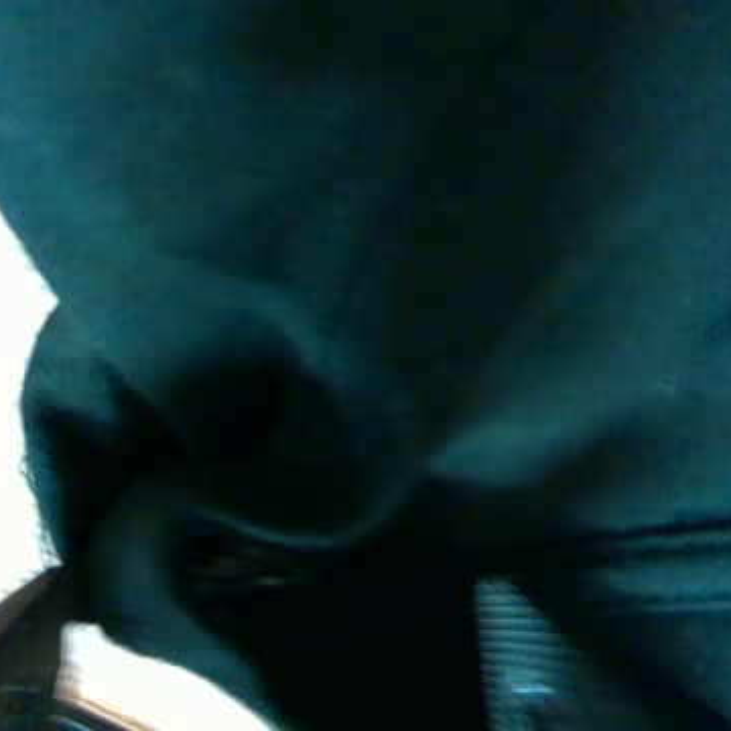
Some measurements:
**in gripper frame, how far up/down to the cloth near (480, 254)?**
Shift 3.8 centimeters up.

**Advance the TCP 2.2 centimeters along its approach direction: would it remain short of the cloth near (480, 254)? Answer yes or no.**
Yes.

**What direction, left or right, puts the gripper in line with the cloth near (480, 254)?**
I'd say right.

